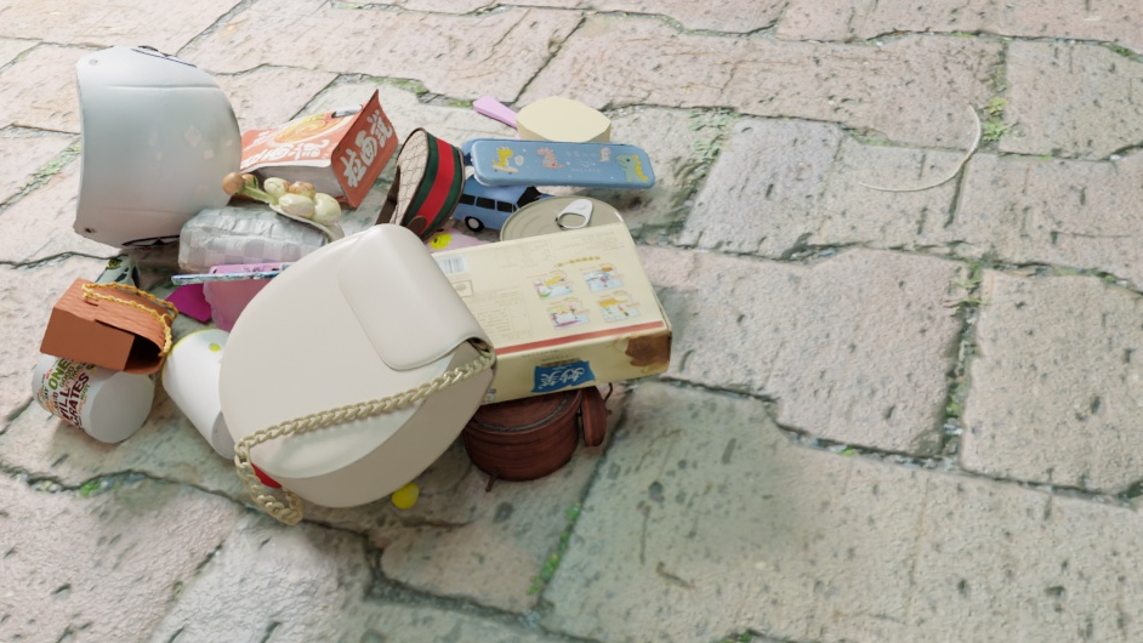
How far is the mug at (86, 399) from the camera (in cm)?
108.7
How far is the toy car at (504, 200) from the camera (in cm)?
124.9
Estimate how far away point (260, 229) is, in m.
1.134
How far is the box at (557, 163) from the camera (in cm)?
125.1
